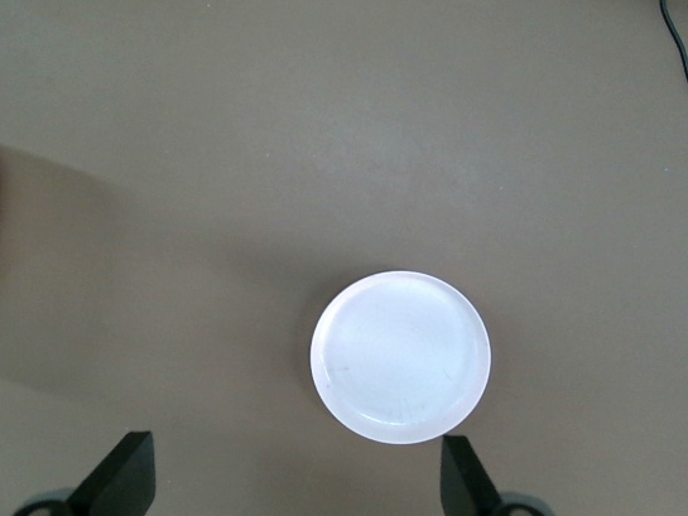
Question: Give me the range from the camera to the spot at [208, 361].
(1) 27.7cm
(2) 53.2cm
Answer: (2) 53.2cm

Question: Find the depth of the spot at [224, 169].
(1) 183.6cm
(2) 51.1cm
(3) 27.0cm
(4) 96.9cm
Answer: (2) 51.1cm

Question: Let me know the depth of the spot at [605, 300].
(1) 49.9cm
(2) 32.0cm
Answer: (1) 49.9cm

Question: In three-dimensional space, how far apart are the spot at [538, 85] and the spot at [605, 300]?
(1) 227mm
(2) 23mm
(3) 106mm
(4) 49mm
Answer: (1) 227mm

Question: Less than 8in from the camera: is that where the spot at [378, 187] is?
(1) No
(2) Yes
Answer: (1) No

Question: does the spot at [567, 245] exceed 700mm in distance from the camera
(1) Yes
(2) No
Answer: (2) No

